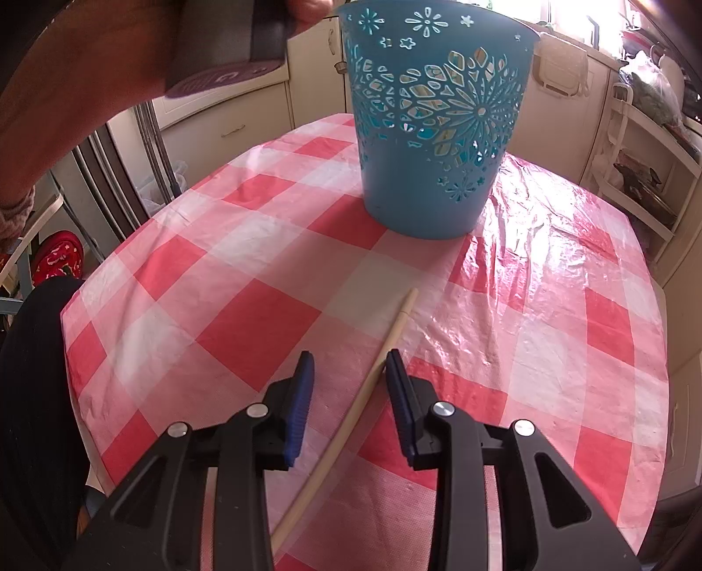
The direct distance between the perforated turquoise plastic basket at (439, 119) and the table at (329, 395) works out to 149 millimeters.
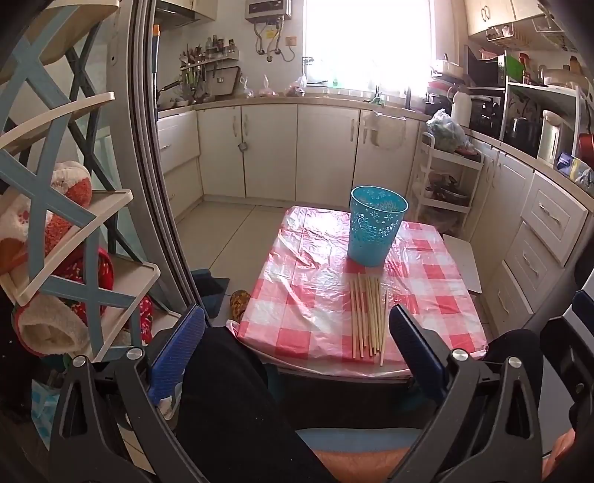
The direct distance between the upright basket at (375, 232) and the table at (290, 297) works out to 224 millimeters.
